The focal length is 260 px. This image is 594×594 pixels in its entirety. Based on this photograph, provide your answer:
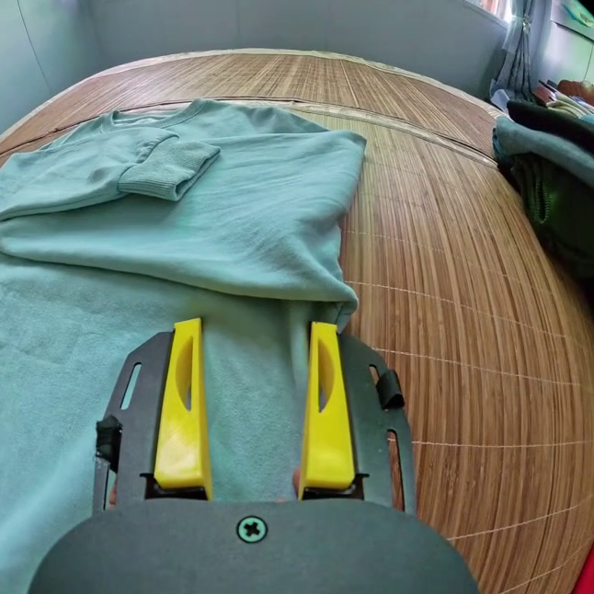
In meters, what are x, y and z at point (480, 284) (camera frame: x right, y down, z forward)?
(0.185, -0.018, 0.226)

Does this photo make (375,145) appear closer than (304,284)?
No

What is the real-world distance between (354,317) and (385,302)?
3.2 cm

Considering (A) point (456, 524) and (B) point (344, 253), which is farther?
(B) point (344, 253)

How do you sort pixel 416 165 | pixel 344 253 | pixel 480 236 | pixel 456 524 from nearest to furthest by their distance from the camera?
1. pixel 456 524
2. pixel 344 253
3. pixel 480 236
4. pixel 416 165

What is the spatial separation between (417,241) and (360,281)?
87 mm

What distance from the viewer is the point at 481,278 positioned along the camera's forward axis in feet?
0.756

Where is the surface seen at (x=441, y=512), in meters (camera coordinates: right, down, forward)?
(0.106, 0.138, 0.119)

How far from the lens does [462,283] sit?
0.728ft

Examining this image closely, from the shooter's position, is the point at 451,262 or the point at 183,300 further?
the point at 451,262

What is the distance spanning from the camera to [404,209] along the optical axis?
0.262 m

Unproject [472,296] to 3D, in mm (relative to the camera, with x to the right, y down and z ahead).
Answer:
(167, -6, 216)

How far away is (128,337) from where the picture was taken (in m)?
0.135

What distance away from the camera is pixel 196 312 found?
14.9 centimetres

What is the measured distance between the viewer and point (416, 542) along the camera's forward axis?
3.5cm

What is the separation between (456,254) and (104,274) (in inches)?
12.49

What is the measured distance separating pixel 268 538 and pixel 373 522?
0.89 inches

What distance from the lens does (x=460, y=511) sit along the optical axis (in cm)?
12.0

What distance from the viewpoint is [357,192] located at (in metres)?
0.263

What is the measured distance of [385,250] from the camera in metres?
0.227

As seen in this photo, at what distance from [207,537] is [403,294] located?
206mm

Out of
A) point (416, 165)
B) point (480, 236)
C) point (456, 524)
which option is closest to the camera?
point (456, 524)

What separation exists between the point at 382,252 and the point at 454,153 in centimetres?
32.0
